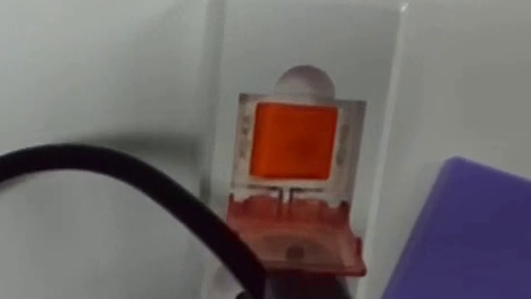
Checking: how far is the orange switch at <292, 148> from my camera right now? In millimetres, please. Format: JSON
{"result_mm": 219}
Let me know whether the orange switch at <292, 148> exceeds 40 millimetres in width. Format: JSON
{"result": false}
